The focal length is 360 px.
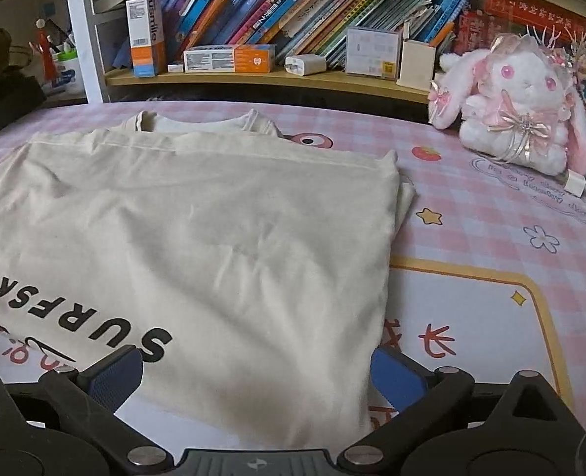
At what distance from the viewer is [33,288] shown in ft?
0.752

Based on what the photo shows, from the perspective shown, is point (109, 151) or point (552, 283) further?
point (109, 151)

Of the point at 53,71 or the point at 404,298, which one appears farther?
the point at 53,71

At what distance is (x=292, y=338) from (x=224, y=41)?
55.9 cm

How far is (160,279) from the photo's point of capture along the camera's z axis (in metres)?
0.246

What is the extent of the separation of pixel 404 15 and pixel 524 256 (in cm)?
42.4

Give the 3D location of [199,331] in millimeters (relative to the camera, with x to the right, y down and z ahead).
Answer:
(-56, 57, 214)

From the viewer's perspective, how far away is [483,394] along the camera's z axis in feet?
0.259

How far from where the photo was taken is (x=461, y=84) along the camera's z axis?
42.7 centimetres

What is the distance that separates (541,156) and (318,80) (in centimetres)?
34.0

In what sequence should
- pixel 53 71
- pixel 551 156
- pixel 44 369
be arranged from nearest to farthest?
pixel 44 369 < pixel 551 156 < pixel 53 71

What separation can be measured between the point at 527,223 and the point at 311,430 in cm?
30.5

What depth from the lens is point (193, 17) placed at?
1.816 feet

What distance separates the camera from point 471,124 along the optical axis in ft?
1.385

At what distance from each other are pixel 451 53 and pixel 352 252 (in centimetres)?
42.1

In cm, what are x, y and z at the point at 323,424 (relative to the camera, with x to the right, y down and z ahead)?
(1.8, 9.6, 17.5)

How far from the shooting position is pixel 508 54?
374 millimetres

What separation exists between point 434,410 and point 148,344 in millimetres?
181

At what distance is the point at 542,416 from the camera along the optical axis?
0.066m

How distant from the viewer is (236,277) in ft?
0.810

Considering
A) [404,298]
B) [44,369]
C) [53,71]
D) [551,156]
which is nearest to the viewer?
[44,369]

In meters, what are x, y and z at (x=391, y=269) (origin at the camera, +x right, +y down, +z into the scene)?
(0.074, 0.023, 0.271)

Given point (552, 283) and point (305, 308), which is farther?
point (552, 283)
